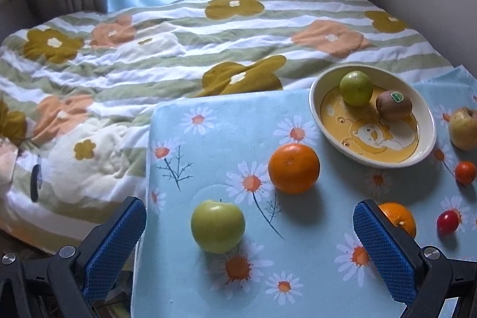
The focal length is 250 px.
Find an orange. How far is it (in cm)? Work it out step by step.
Location: (293, 165)
Endpoints: (268, 168), (319, 168)
Size in pixels = 319 - 268 = 51 px
True size ≈ 5.5 cm
Depth = focal length * true size / size in pixels = 250 * 5.5 / 51 = 27.0 cm
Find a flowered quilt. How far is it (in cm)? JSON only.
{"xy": [73, 89], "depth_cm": 72.6}
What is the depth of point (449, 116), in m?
0.341
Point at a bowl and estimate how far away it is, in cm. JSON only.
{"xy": [373, 141], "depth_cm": 31.0}
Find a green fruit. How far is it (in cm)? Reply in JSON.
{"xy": [217, 224], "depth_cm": 21.1}
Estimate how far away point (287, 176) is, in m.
0.251
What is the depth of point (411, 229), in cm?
19.0
